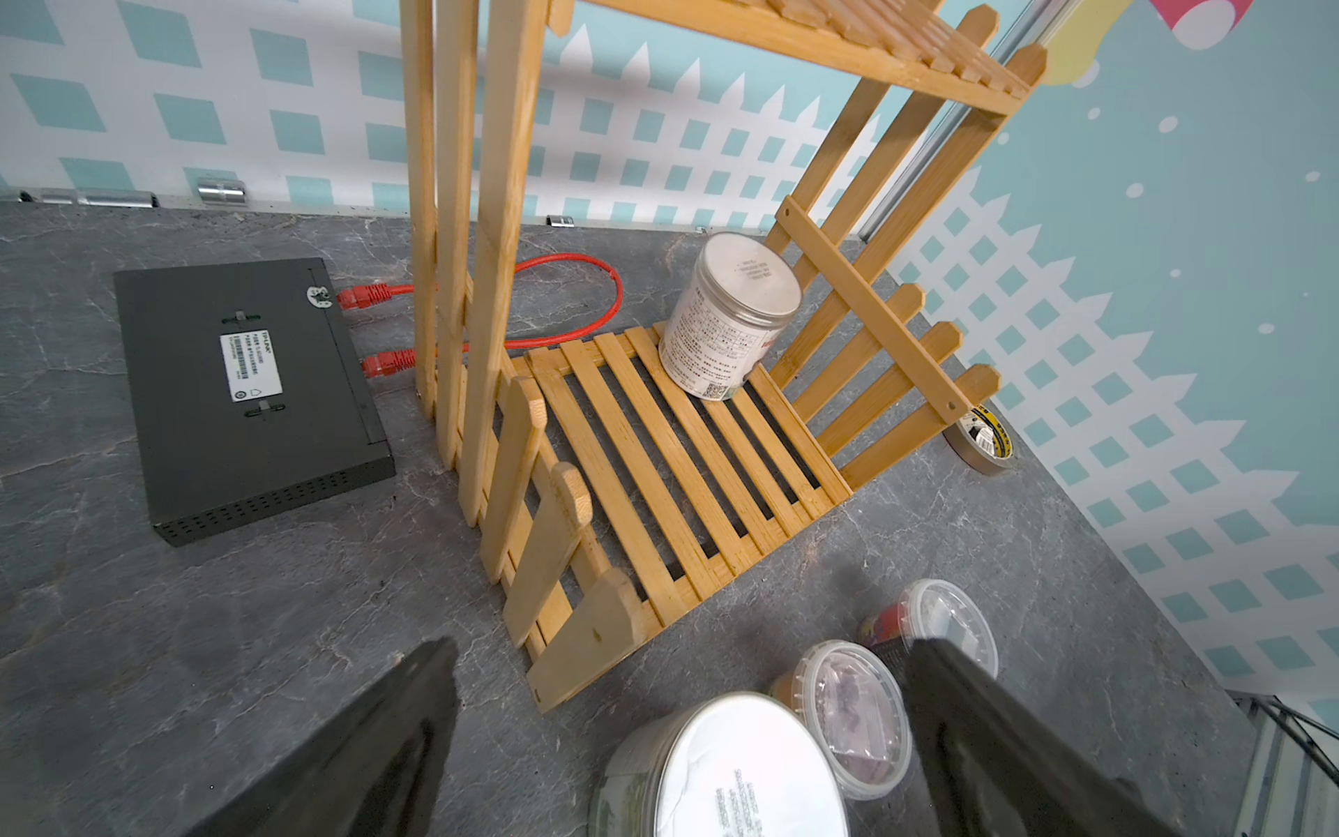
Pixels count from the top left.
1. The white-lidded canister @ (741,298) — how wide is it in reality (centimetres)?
about 7.8 cm
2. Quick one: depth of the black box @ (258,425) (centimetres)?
about 25.1 cm
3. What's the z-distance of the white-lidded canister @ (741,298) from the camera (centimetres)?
about 33.0 cm
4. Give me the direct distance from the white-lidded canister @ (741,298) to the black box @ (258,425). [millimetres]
about 294 mm
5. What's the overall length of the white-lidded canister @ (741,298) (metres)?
about 0.125 m
